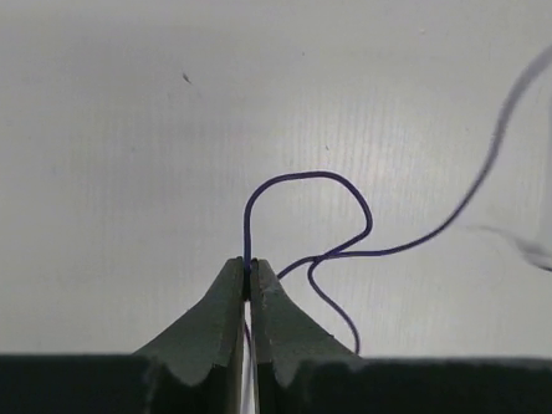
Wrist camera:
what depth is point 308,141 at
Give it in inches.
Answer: 10.9 inches
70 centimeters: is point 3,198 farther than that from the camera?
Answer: nope
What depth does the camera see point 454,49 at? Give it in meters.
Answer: 0.275 meters
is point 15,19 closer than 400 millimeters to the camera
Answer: yep
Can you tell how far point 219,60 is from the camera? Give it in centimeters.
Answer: 26.7 centimeters
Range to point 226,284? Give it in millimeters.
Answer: 119 millimeters
